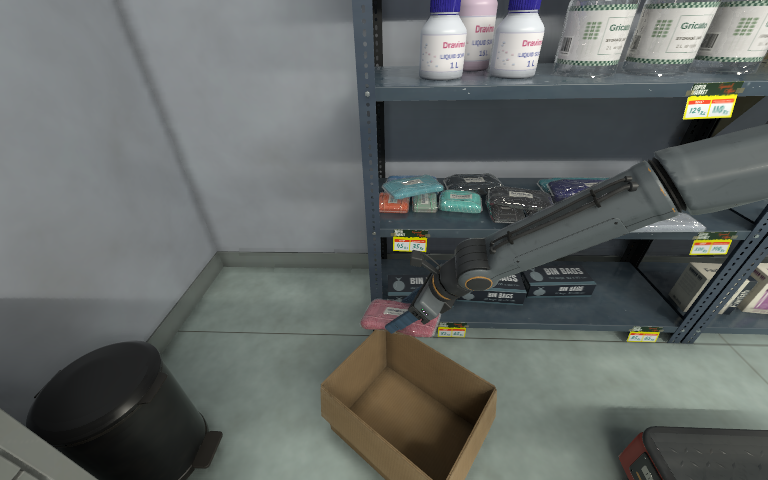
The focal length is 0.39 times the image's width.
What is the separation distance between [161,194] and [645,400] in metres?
1.851

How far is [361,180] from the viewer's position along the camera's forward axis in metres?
1.347

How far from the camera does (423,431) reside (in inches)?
38.25

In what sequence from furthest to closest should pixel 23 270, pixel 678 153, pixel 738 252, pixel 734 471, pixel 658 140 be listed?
pixel 658 140 → pixel 738 252 → pixel 23 270 → pixel 734 471 → pixel 678 153

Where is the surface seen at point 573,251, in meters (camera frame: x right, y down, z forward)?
(0.278, 0.017, 0.470)

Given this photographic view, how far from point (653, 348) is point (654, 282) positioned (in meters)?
0.311

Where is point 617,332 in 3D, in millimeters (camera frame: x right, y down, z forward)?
(920, 364, 1259)

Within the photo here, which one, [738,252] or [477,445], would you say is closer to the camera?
[477,445]

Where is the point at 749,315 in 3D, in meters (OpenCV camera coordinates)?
(1.374, 0.284, 1.202)

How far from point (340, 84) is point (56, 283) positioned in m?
1.025

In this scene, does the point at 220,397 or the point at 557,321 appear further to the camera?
the point at 557,321

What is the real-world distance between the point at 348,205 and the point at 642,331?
124.3cm

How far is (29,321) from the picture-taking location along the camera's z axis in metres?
0.794

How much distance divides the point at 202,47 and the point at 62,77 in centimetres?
40.1

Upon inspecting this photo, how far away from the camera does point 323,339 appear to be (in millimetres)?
1263

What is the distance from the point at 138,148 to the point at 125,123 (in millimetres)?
87

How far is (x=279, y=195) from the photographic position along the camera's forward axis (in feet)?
4.614

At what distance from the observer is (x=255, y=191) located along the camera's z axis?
1.400 m

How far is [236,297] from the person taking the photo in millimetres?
1466

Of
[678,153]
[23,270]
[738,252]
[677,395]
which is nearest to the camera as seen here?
[678,153]

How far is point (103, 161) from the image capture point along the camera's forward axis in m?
0.988

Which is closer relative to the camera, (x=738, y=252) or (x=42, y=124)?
(x=42, y=124)

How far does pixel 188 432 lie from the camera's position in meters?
0.871
